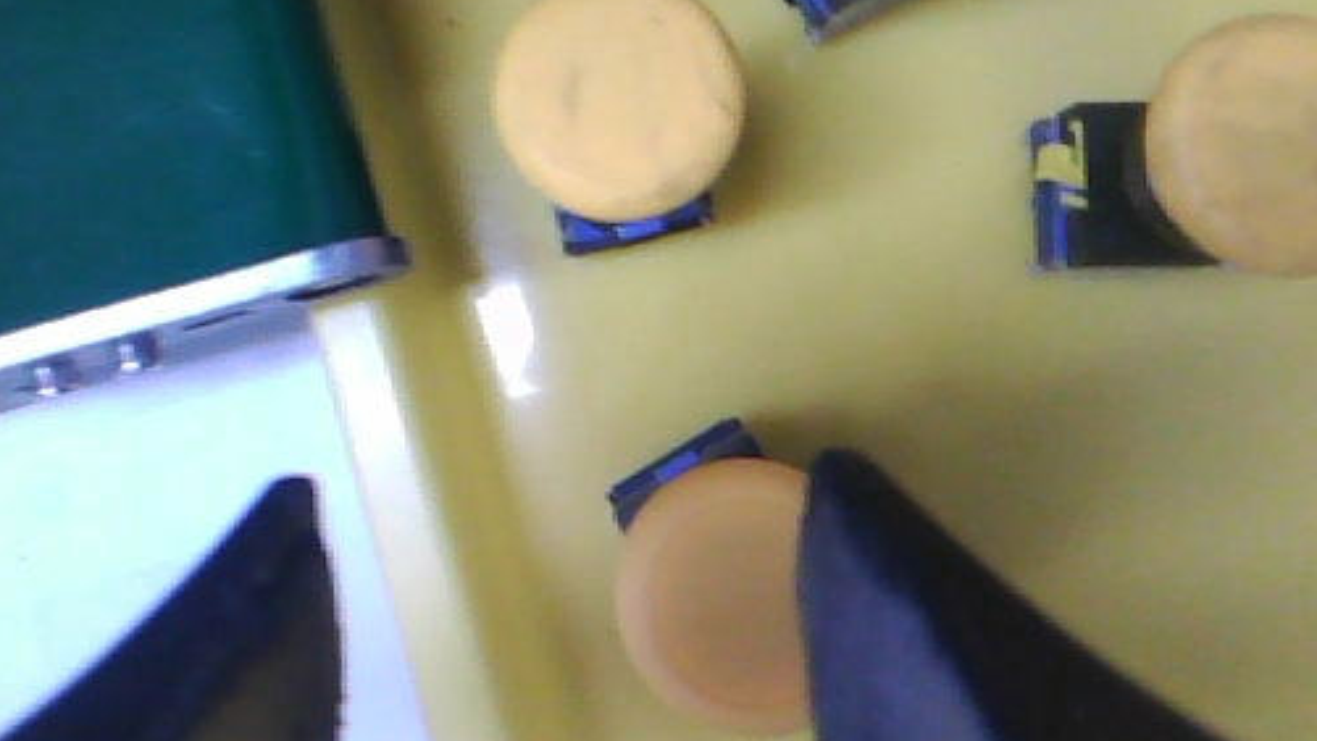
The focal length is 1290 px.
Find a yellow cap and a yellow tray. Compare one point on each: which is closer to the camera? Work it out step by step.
Yellow cap: pixel (1278, 111), depth ≈ 19.1 cm
Yellow tray: pixel (1168, 450), depth ≈ 25.7 cm
Depths: 19.1 < 25.7
Closer to the camera: yellow cap
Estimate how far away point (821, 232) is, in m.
0.263
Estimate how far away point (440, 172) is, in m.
0.268
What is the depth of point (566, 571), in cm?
25.9
